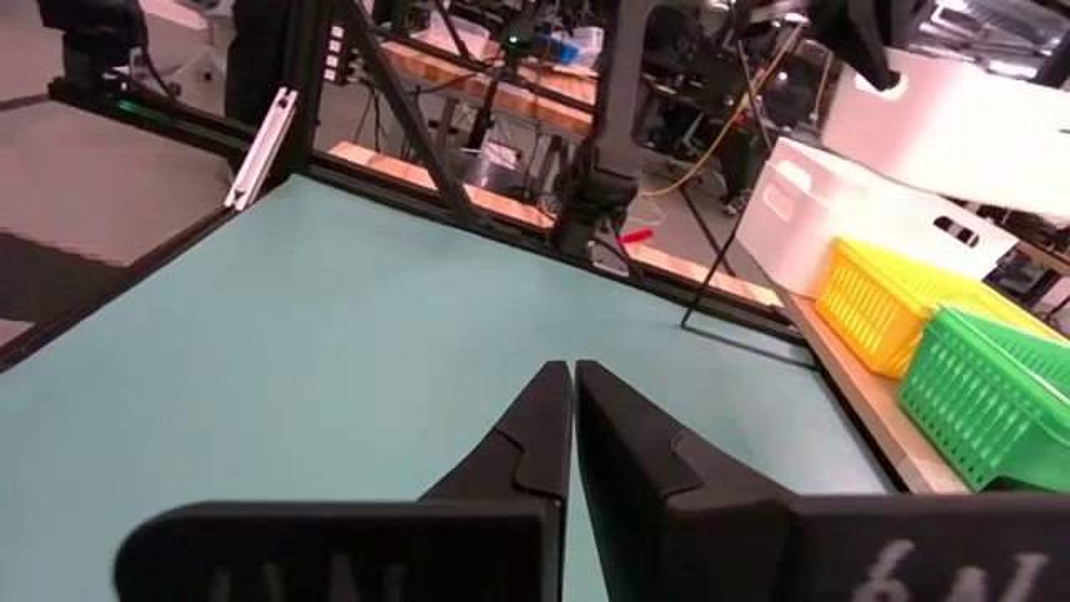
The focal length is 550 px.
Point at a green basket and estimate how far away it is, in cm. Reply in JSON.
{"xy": [987, 383], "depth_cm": 29.7}
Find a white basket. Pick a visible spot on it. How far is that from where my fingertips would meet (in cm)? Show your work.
Where the fingertips would meet: pixel (585, 394), depth ≈ 10.9 cm
White basket: pixel (960, 132), depth ≈ 37.5 cm
Forward = object depth − fingertip depth = 37.5 − 10.9 = 26.6 cm
Right of the fingertips ≈ 28.7 cm
Down from the fingertips ≈ -13.6 cm
Straight-line distance = √(forward² + right² + down²) = √(26.6² + 28.7² + (-13.6)²) = 41.4 cm
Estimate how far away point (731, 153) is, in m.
3.99
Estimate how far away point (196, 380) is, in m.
0.37
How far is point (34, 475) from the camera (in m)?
0.28
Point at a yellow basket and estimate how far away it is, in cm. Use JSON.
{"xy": [886, 291], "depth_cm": 39.2}
